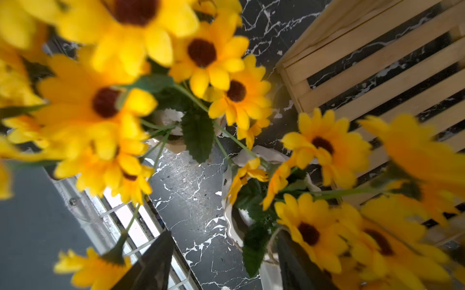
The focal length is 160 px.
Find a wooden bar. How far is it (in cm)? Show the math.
Location: (383, 53)
Endpoints: (380, 49), (389, 64)
Size in pixels = sqrt((389 - 380)^2 + (64 - 49)^2) = 17 px
Actual size: about 1.9 cm
Distance = focal length * actual size / size in pixels = 160 * 1.9 / 17 = 17.9 cm
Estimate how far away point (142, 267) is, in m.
0.07
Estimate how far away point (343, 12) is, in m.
0.11
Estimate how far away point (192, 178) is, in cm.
21.8
